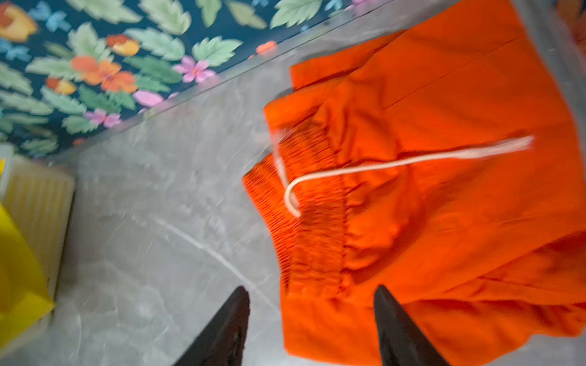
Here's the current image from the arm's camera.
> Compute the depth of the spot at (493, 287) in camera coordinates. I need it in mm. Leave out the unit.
172
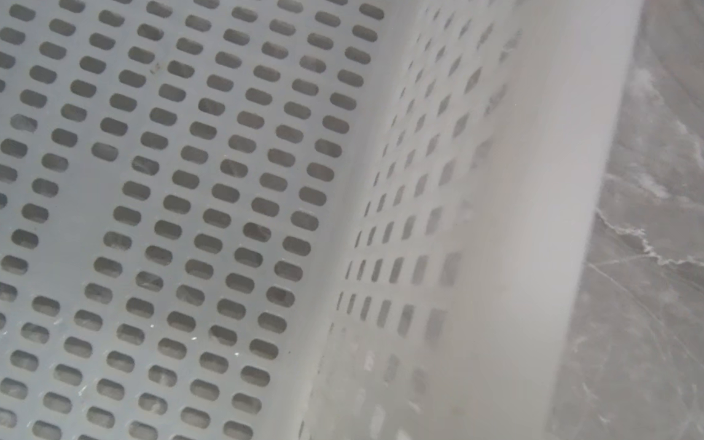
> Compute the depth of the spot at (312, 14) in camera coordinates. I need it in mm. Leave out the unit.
165
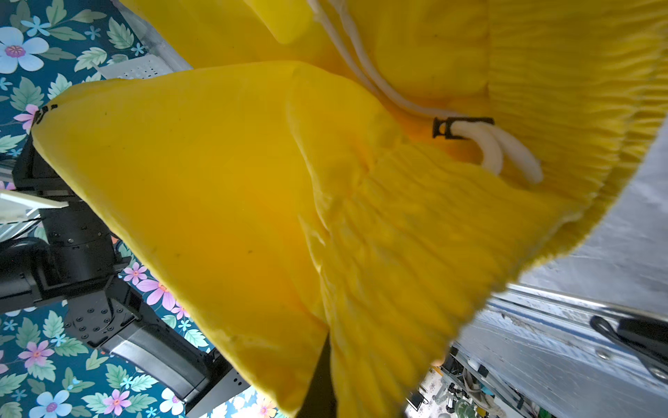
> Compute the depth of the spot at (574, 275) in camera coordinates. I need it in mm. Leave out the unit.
176
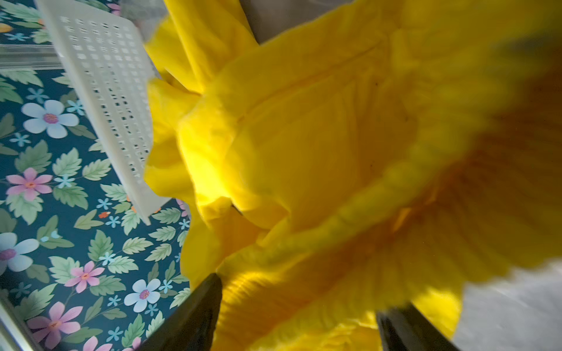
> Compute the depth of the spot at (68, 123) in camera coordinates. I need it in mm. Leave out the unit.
510
